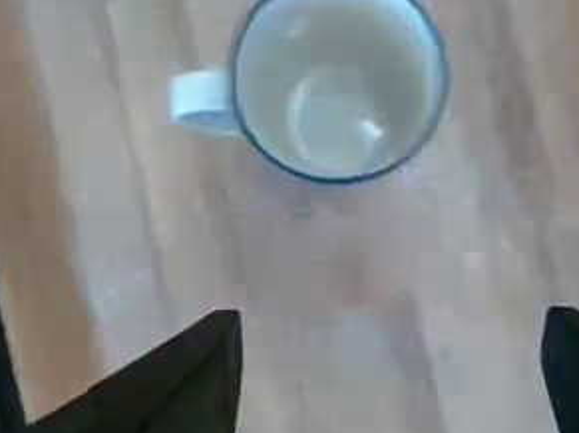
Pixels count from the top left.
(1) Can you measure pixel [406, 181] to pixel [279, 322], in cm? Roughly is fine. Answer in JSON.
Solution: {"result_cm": 11}
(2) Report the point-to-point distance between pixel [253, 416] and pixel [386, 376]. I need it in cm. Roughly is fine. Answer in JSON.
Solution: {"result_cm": 8}
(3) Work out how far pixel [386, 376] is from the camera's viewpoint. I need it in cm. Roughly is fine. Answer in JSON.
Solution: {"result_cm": 35}
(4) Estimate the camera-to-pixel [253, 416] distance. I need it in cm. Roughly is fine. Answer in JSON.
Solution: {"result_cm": 36}
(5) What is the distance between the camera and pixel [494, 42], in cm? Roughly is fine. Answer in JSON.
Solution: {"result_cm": 36}
